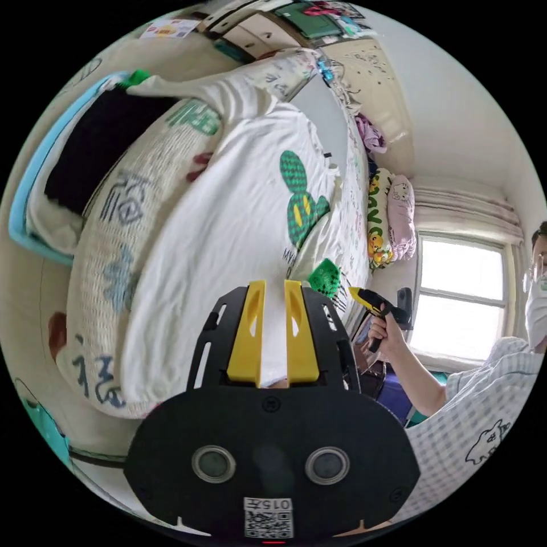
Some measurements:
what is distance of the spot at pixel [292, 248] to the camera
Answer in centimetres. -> 32.2 cm
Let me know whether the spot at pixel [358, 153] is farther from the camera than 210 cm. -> no
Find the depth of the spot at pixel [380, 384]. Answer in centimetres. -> 80.6 cm
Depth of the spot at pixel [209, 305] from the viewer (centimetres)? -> 19.5 cm
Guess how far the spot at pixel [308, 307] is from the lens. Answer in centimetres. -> 9.5 cm
